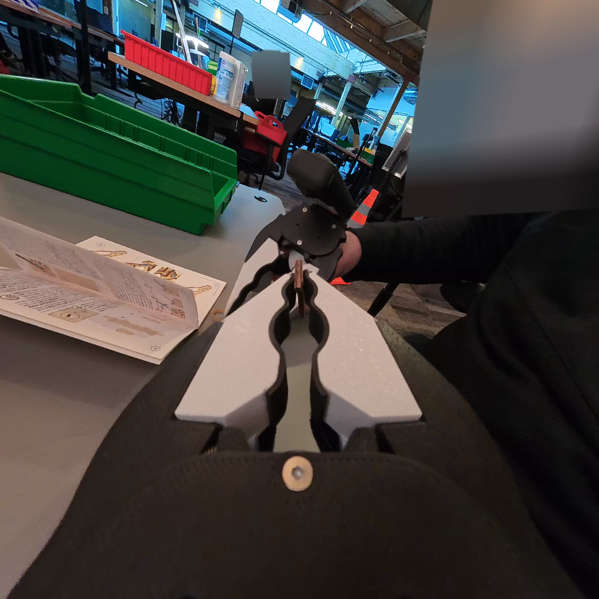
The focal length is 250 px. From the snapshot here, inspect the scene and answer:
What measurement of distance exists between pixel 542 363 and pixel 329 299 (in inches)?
7.64

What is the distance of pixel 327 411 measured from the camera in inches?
2.77

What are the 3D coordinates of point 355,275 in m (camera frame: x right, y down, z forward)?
(0.080, -0.035, 0.362)

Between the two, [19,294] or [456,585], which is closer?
[456,585]

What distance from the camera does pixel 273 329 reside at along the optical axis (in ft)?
0.303

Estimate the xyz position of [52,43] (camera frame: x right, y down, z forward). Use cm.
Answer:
(-270.6, -280.9, 275.4)

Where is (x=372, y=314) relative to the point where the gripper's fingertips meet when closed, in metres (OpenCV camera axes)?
(0.219, 0.059, 0.600)

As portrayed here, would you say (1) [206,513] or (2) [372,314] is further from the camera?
(2) [372,314]

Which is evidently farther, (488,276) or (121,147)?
(488,276)

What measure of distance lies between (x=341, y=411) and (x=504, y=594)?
38 mm

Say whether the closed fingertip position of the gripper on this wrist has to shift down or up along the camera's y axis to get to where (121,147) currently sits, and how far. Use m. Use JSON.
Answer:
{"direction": "up", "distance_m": 0.173}

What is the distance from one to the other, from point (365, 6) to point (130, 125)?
717.6cm

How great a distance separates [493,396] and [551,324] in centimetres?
7.2

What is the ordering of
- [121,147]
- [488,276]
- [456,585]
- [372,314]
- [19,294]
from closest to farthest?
[456,585] < [19,294] < [121,147] < [488,276] < [372,314]

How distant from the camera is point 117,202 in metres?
0.360

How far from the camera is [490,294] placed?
0.262 meters

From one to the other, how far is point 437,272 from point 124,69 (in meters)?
6.993

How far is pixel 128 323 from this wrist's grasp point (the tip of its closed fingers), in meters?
0.148

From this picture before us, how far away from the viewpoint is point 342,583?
37 mm

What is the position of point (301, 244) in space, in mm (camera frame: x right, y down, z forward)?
(3, -60, 275)

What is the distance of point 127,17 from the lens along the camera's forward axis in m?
4.862

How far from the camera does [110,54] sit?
121.2 cm

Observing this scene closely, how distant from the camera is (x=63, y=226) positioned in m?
0.298

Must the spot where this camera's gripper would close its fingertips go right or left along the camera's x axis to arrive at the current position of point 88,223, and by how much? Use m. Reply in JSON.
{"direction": "left", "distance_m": 0.268}

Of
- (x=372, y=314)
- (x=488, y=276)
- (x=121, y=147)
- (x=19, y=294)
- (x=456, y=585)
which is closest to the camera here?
(x=456, y=585)

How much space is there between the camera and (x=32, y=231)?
0.165 metres

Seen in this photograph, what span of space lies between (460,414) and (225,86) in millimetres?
1890
